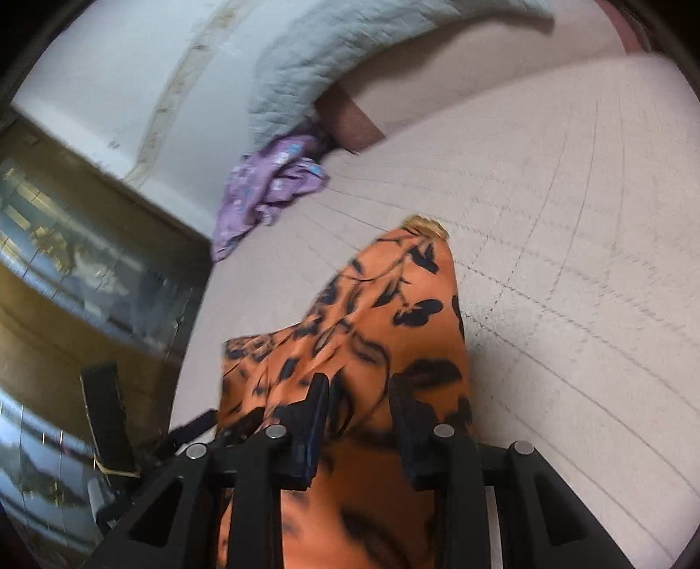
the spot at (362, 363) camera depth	15.3 cm
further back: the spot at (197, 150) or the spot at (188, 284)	The spot at (188, 284)
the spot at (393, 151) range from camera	39.2 cm
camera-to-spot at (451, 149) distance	29.1 cm
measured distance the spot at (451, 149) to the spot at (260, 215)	42.1 cm
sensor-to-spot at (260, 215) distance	54.4 cm
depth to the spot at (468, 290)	19.4 cm
